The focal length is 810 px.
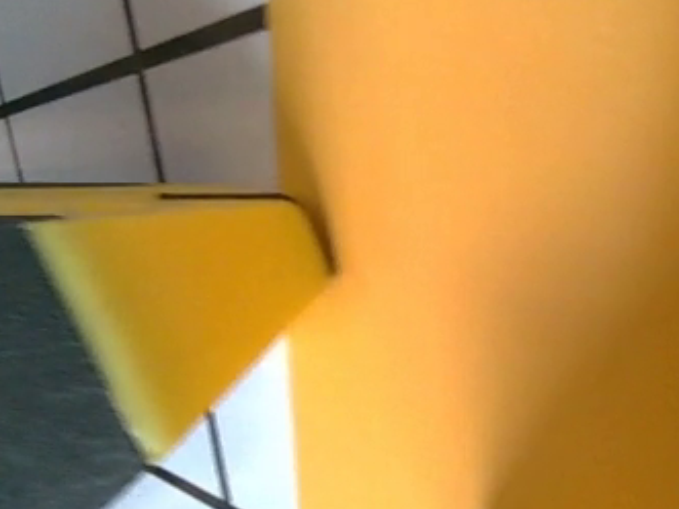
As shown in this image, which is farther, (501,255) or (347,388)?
(347,388)

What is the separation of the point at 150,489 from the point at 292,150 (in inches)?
5.29

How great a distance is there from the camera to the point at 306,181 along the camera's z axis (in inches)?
5.18

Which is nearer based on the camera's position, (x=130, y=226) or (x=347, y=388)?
(x=130, y=226)

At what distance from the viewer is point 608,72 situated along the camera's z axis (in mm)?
79

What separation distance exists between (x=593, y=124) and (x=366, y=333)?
2.16 inches

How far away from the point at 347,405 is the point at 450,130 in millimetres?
54

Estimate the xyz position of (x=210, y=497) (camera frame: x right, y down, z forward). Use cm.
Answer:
(-3.0, 5.8, 19.7)

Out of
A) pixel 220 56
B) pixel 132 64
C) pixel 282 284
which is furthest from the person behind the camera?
pixel 132 64

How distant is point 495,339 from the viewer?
0.10 metres

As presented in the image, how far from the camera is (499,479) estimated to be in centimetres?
10.4

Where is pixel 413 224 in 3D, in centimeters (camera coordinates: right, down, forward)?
(1.0, -0.4, 11.0)

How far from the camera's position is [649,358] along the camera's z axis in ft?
0.27

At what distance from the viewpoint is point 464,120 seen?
0.10m

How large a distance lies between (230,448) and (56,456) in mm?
73

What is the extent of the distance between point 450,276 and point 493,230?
0.43 inches

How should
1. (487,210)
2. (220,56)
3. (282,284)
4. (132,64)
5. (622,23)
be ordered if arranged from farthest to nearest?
(132,64)
(220,56)
(282,284)
(487,210)
(622,23)

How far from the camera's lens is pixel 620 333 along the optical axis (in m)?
0.08

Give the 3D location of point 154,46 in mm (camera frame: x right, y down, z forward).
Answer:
(-35, -41, 167)

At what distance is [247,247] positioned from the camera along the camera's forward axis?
0.12m

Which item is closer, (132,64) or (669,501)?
(669,501)

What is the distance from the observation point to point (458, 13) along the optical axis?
95mm
